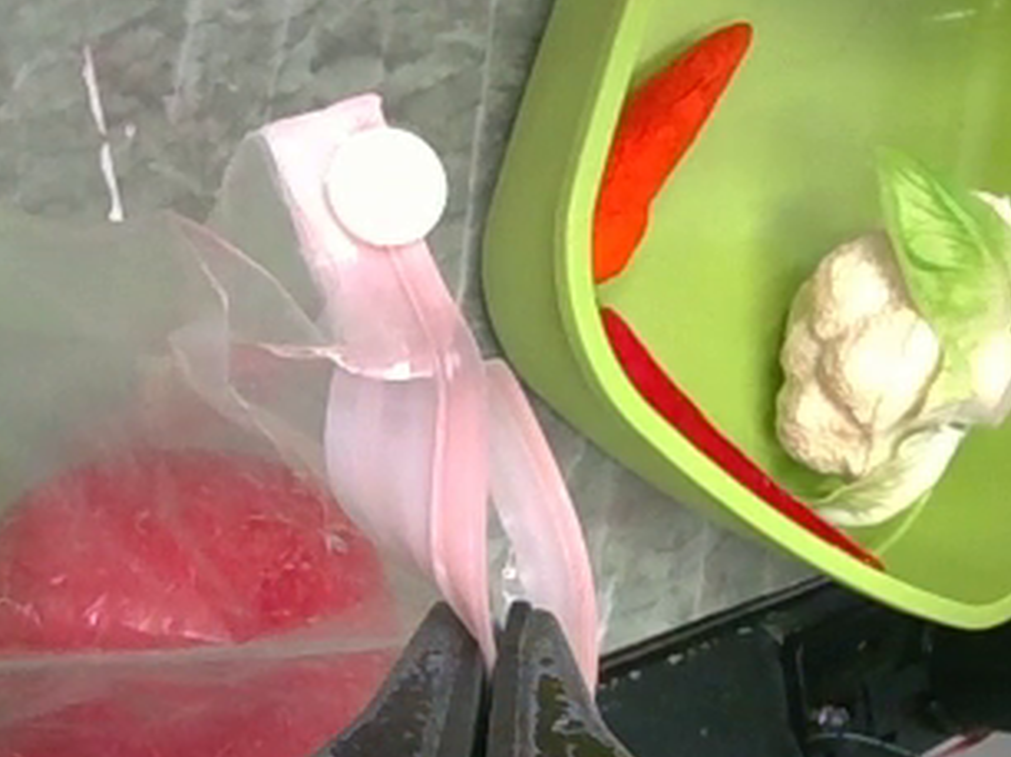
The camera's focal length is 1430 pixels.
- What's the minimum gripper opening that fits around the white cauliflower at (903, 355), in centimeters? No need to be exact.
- 8 cm
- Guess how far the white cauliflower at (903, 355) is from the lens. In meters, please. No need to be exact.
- 0.50 m
